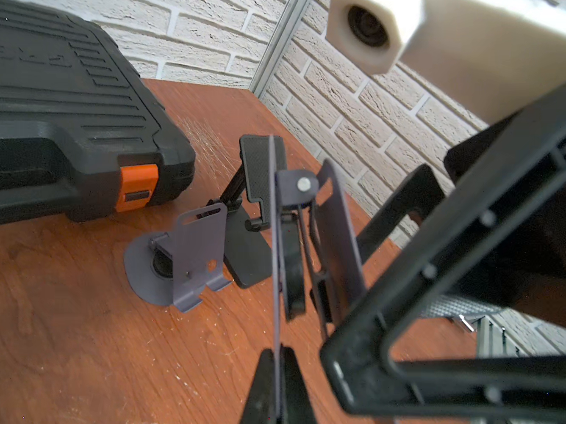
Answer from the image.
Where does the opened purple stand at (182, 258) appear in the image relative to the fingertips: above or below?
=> Above
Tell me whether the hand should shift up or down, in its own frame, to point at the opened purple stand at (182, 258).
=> Down
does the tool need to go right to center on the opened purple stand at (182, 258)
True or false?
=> False
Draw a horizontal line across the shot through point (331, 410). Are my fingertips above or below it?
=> Above
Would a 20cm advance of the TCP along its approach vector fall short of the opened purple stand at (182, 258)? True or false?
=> False
